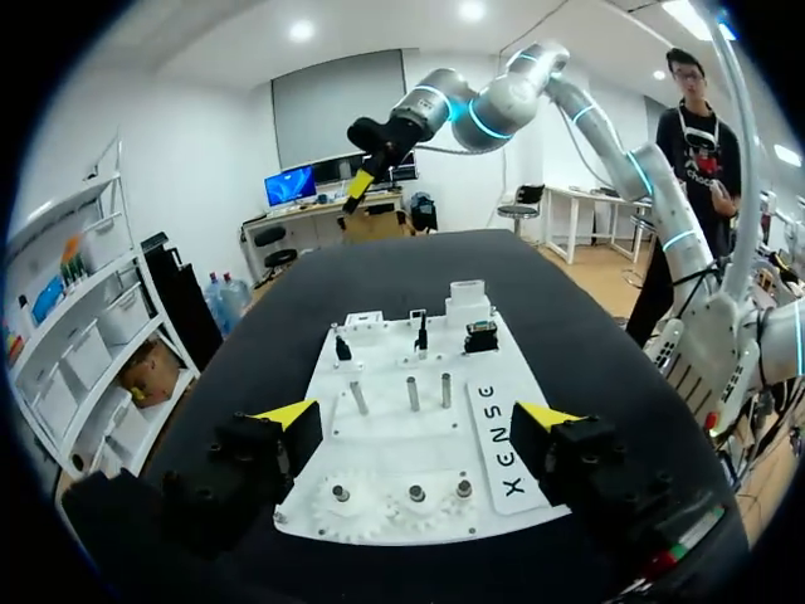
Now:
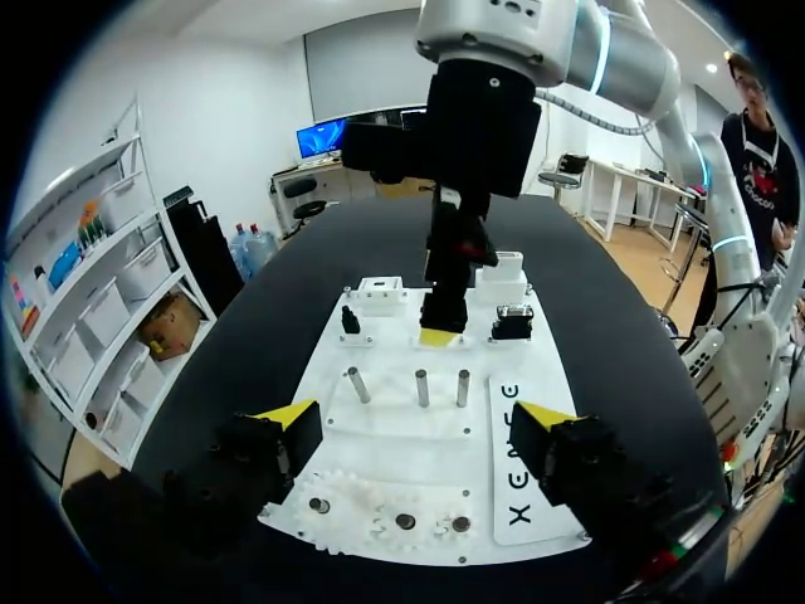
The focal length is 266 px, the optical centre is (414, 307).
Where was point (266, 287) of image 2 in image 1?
[257, 325]
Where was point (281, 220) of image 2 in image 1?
[251, 269]
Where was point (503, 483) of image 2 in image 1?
[493, 463]
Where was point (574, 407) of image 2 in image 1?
[545, 400]
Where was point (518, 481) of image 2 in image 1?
[506, 460]
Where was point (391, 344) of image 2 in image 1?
[380, 366]
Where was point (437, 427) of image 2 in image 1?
[429, 426]
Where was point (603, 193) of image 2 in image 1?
[561, 217]
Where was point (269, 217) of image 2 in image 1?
[240, 266]
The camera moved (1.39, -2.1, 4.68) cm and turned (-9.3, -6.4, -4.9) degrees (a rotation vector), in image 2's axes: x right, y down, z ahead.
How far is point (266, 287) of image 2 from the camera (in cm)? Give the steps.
Same point in image 1: (257, 325)
Lens distortion: too large to triangulate
Depth ≈ 41.0 cm
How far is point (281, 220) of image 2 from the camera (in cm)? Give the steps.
Same point in image 1: (251, 269)
Lens distortion: too large to triangulate
Depth ≈ 247.3 cm
